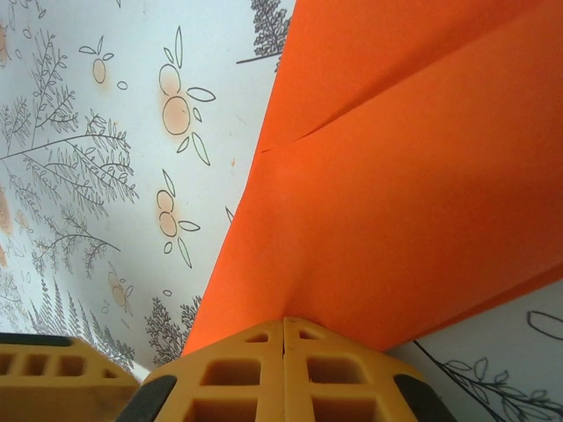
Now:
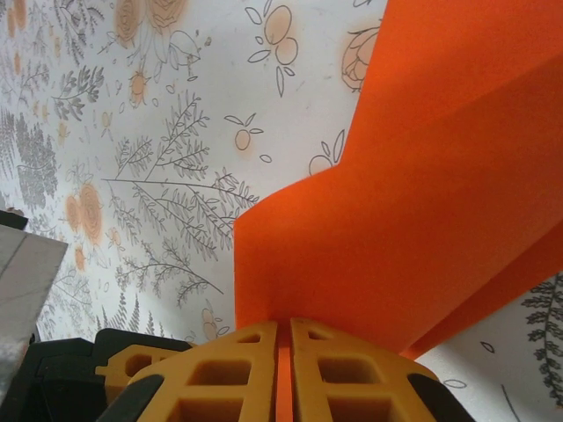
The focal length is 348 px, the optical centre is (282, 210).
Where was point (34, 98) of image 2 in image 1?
out of view
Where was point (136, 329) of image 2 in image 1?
[62, 314]
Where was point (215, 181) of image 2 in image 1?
[87, 127]
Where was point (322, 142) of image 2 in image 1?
[164, 49]
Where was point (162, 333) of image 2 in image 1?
[82, 311]
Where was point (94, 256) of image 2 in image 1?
[11, 247]
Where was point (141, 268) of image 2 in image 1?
[50, 247]
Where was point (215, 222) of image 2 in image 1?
[97, 174]
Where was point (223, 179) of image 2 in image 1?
[93, 123]
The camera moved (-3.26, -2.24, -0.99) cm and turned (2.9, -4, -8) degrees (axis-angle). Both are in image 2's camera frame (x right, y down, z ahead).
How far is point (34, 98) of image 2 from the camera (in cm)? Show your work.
Match in image 1: out of view, so can't triangulate
Estimated depth ≈ 32.3 cm
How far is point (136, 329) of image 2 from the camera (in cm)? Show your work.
Match in image 1: (62, 314)
Lens distortion: small
Corrected for the turn = (62, 314) rotated by (-2.9, 4, 8) degrees = (79, 299)
Disparity in x = 79 - 136 = -57 px
Pixels from centre = 79 - 282 = -203 px
Depth = (focal length · move right - pixels from centre · move ahead) / disparity = (348 · (-3.26) - (-203) · (-0.99)) / (-57) = (-1134.48 - 200.97) / (-57) = -1335.45 / (-57) = 23.4 cm
